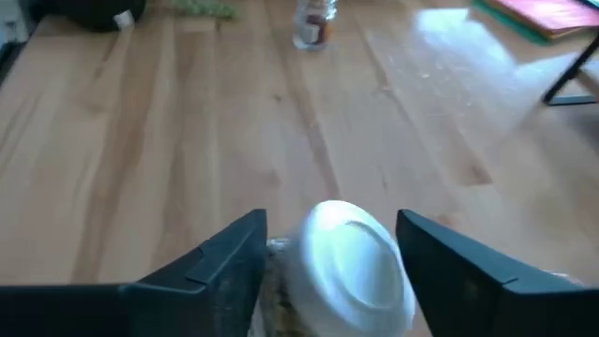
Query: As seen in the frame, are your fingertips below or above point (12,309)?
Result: above
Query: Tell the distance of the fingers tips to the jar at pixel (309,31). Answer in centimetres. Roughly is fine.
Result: 27cm
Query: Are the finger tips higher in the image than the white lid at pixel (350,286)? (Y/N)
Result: Y
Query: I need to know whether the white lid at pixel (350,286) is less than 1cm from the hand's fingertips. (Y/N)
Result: N
